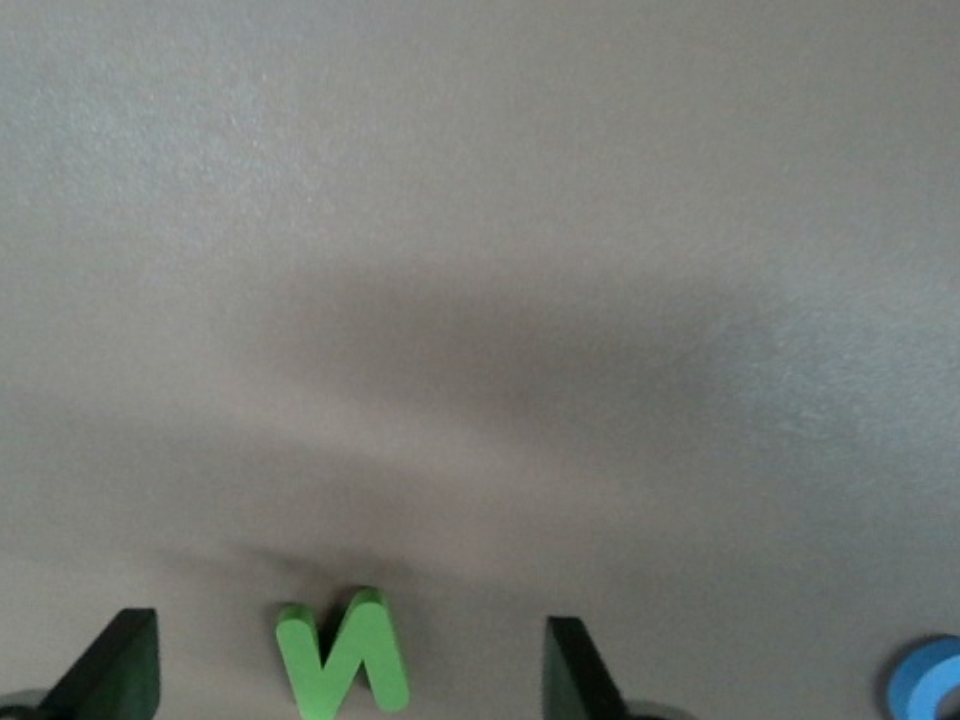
(1) Distance from the end of the fingers to the green letter, please. Give it in millimetres. Return JSON.
Solution: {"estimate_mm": 40}
